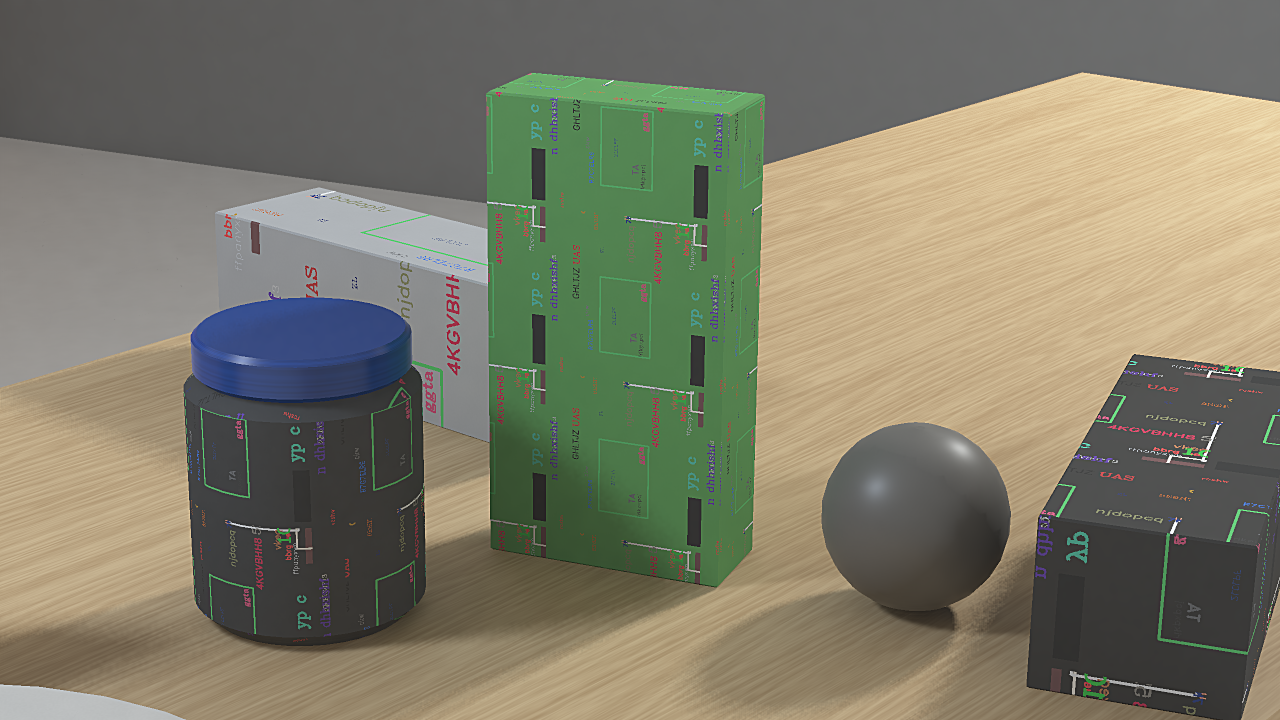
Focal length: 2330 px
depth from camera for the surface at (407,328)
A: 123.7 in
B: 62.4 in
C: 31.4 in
C
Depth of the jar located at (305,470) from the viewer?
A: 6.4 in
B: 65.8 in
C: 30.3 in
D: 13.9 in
C
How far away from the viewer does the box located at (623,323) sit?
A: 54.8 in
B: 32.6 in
B
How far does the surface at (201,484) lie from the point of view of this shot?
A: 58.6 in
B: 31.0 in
B
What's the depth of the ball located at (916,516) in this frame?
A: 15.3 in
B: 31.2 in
B
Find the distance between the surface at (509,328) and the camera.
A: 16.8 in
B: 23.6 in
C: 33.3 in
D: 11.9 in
C
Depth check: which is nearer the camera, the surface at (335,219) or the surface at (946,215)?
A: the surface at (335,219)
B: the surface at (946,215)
A
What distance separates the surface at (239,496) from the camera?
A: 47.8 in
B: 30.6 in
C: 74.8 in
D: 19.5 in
B
